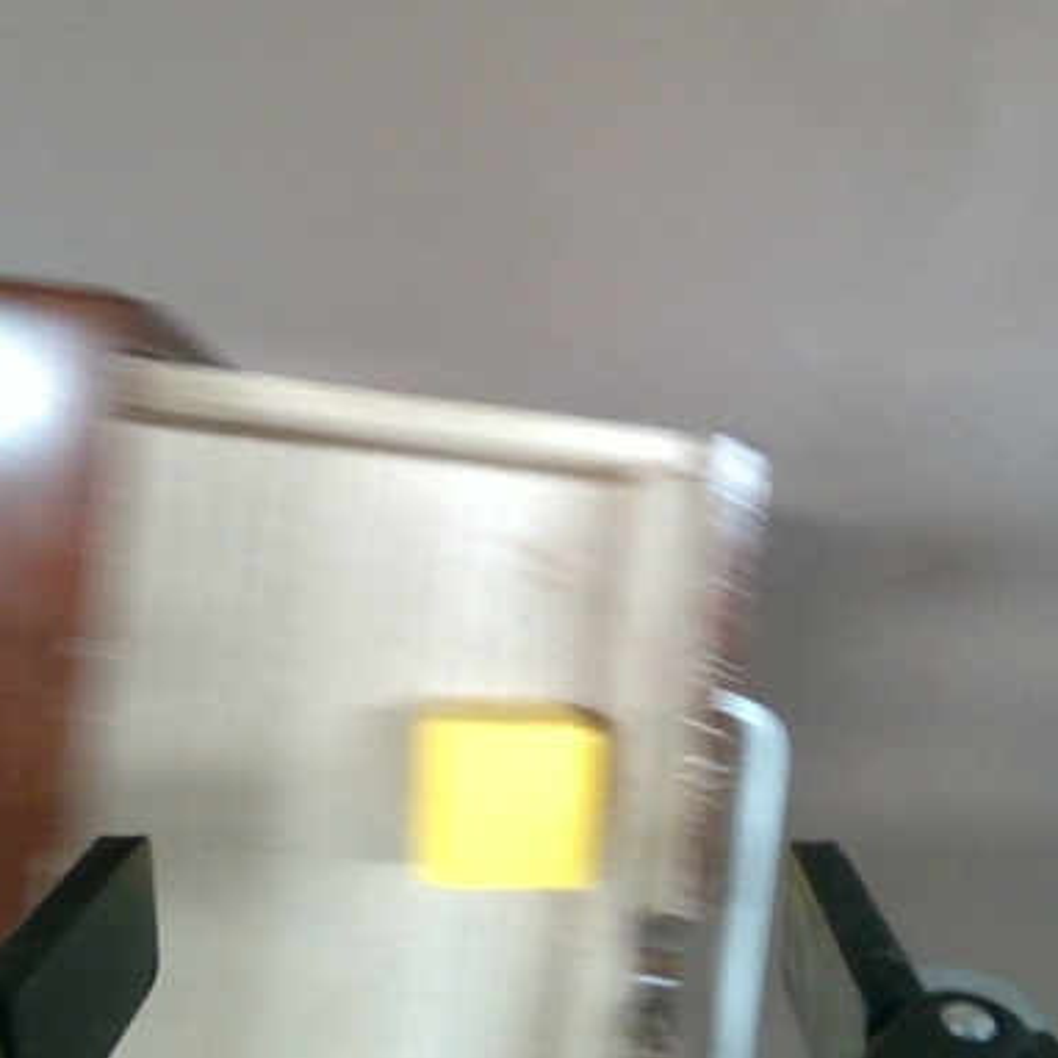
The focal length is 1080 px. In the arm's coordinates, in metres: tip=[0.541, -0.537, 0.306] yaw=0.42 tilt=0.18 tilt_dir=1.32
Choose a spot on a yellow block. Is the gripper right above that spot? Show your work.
Yellow block: at (508, 774)
Spot straight below the gripper: (444, 726)
Error right in the picture ≈ 0.020 m
Error up in the picture ≈ -0.014 m
Picture right, in the arm's axes = (cos(yaw), sin(yaw)) = (cos(0.42), sin(0.42)) = (0.913, 0.408)
Picture up, in the arm's axes = (-sin(yaw), cos(yaw)) = (-0.408, 0.913)
Move = error right × picture right + error up × picture up = 0.020 × (0.913, 0.408) + (-0.014) × (-0.408, 0.913) = (0.024, -0.005) m
Target = tip + move = (0.541, -0.537) + (0.024, -0.005) = (0.565, -0.542) m
Length of the move = √(0.024² + (-0.005)²) = 0.025 m
Lined up (within 0.02 m)? 0.025 ≥ 0.02, so no
